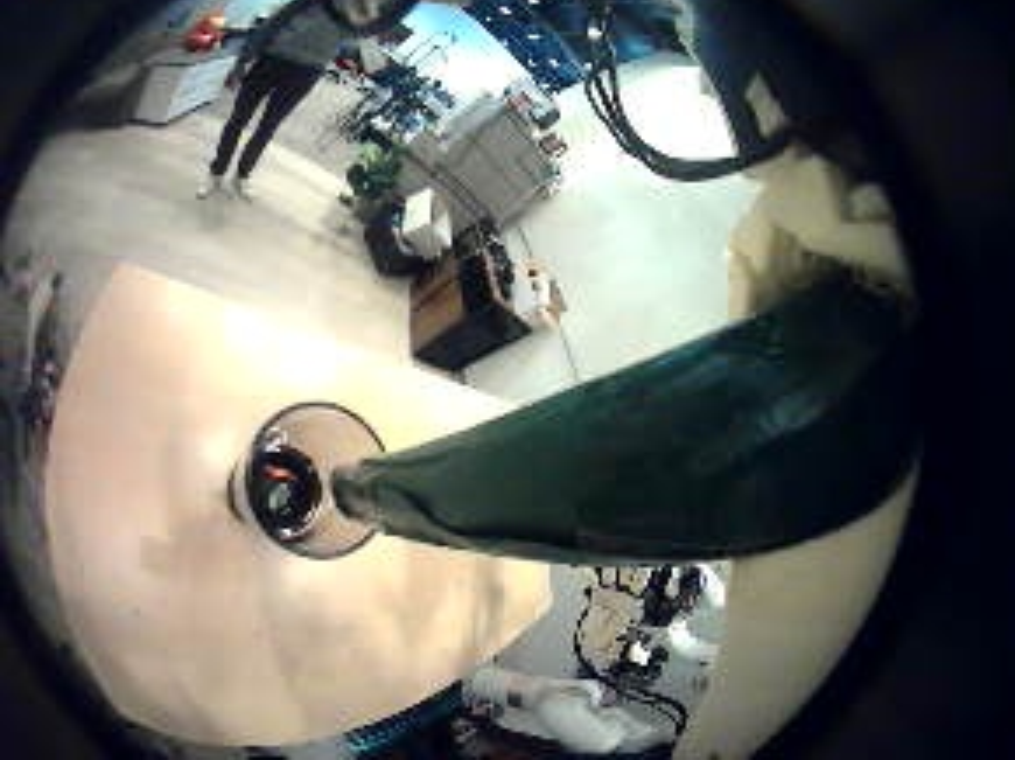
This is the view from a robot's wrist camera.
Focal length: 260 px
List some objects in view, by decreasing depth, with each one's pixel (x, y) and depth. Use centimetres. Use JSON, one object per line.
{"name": "gray cabinet", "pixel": [488, 162], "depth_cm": 152.7}
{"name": "wooden cabinet", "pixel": [460, 313], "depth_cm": 150.5}
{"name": "white box", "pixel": [425, 222], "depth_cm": 146.4}
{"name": "green potted plant", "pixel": [376, 169], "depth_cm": 127.8}

